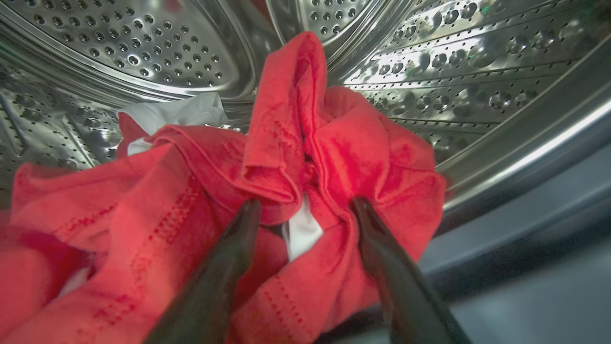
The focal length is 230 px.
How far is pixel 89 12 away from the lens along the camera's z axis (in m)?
0.223

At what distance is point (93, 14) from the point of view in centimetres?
22.3

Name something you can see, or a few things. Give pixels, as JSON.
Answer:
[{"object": "grey-blue rubber ring", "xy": [525, 215]}, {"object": "perforated steel drum", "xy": [143, 43]}, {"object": "small white cloth", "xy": [191, 110]}]
